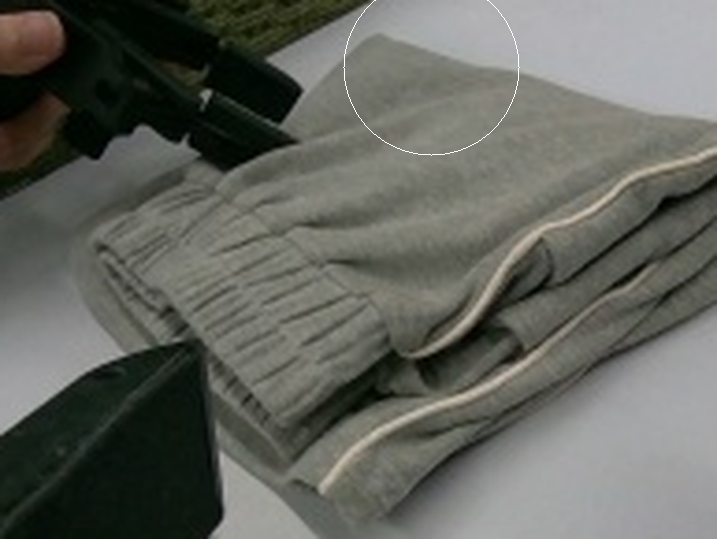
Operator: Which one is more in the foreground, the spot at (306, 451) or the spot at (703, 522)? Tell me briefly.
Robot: The spot at (703, 522) sits closer.
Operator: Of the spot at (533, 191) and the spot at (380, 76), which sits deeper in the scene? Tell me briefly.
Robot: The spot at (380, 76) lies farther out.
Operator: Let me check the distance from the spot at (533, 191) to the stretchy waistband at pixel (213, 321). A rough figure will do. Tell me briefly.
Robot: They're about 4in apart.
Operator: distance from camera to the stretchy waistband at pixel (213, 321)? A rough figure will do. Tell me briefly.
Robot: I'd say 10in.
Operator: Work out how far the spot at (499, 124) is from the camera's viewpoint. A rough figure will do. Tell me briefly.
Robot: I'd say 13in.
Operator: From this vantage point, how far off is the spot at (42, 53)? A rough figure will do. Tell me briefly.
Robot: It's 13in away.
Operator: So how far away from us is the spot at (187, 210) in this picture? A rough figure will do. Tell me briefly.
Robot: Its depth is about 13in.
